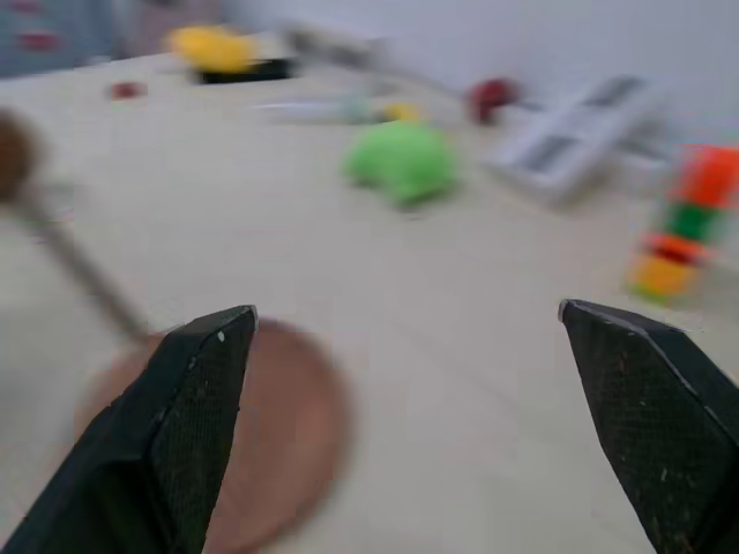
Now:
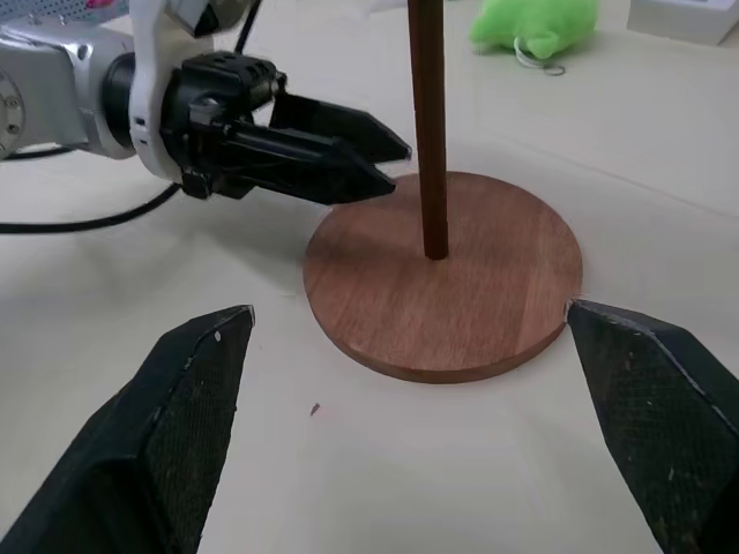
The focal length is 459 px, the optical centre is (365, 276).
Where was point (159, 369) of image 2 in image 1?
on the gripper
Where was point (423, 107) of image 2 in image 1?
moved
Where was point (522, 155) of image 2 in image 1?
[349, 306]
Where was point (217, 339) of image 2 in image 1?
on the gripper
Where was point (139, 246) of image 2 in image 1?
out of view
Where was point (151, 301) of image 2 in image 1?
out of view
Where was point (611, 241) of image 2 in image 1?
[395, 416]
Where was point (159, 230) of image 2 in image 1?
out of view
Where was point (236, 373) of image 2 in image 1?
on the gripper
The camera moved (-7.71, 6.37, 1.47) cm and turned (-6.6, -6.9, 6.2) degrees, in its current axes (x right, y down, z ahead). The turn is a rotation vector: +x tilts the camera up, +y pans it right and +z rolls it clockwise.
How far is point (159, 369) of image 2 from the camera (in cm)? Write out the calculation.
In image 1: it moves with the camera, so can't triangulate
Depth by eye ≈ 6.7 cm
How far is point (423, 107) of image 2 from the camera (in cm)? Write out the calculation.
In image 1: it moved, so can't triangulate
Depth by eye ≈ 17.5 cm
